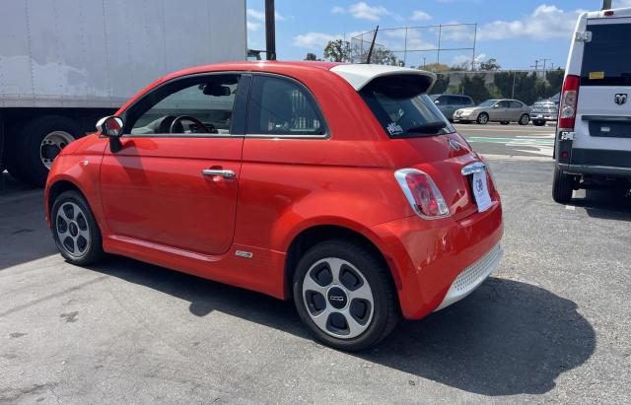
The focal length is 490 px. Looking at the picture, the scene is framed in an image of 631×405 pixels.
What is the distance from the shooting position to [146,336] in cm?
322

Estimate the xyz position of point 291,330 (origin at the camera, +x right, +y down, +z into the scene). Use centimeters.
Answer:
(-16, 86, 332)

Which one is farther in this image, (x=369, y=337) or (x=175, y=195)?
(x=175, y=195)

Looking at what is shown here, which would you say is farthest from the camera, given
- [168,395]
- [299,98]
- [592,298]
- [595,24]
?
[595,24]

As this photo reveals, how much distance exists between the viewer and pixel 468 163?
325cm

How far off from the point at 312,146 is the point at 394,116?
0.56m

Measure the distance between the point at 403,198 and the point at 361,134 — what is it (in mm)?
480

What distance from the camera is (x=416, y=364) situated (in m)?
2.92

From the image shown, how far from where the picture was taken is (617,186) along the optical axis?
21.4 ft

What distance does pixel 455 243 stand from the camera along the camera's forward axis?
282cm

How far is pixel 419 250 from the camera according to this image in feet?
8.86

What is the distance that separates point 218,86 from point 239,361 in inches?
78.1

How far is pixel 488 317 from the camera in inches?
138

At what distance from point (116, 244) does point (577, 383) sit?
345 centimetres

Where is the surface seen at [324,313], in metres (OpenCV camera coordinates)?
(0.06, 0.69, 3.07)

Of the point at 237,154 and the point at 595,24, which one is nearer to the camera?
the point at 237,154

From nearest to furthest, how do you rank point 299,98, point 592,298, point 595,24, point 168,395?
point 168,395, point 299,98, point 592,298, point 595,24

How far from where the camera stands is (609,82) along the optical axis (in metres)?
5.99

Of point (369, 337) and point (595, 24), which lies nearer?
point (369, 337)

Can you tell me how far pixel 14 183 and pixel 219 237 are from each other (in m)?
7.14

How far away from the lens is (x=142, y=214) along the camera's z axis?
12.6ft

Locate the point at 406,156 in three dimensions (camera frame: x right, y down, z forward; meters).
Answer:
(0.53, -0.27, 2.87)

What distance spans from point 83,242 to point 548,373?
12.4 feet
